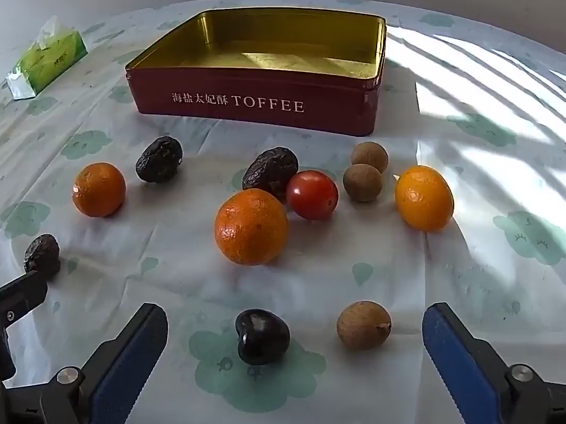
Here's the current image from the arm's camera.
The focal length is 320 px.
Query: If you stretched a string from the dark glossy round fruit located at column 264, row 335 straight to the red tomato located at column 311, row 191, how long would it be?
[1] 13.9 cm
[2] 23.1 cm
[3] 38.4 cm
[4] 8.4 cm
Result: [4]
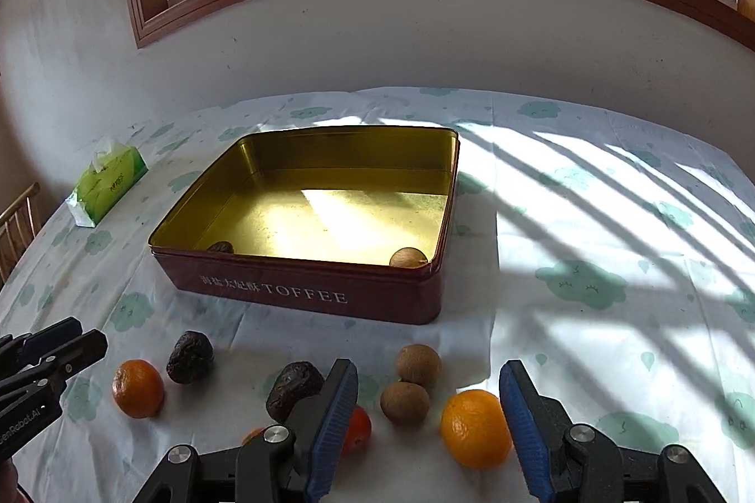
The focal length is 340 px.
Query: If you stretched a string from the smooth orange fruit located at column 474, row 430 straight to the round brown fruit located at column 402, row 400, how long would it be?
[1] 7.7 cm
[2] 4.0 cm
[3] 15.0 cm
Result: [2]
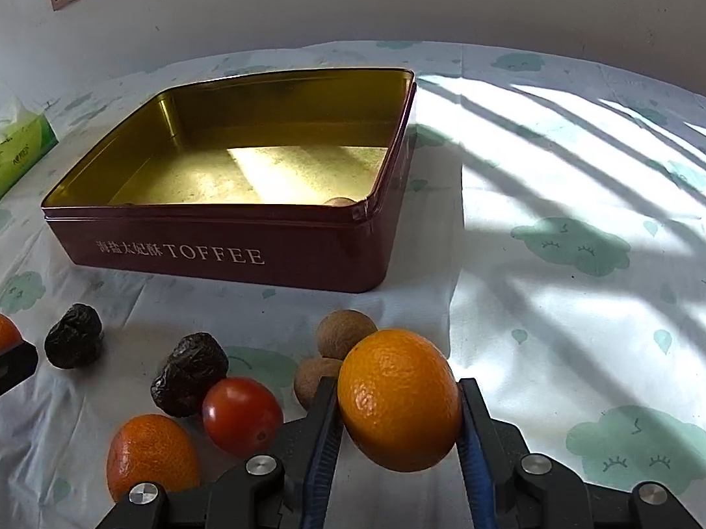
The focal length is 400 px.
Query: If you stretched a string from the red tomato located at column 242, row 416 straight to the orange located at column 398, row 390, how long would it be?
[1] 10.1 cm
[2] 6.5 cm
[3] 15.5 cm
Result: [2]
